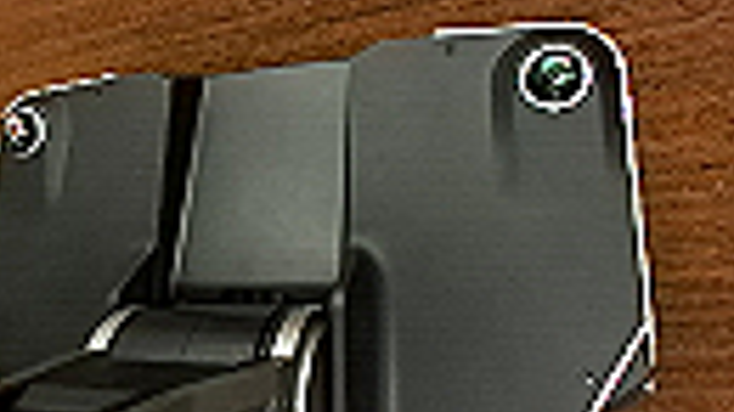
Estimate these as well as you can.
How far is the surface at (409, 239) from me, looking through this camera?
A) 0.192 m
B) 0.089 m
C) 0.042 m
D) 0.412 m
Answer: D
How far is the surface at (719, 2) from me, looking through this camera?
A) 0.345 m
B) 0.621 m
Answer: B
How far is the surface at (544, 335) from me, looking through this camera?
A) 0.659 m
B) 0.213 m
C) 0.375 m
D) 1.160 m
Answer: C
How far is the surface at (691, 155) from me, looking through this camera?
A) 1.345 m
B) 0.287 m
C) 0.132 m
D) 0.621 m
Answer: D
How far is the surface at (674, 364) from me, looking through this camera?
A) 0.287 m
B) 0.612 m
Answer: B
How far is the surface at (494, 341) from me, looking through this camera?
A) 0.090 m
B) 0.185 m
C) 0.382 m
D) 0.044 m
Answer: C
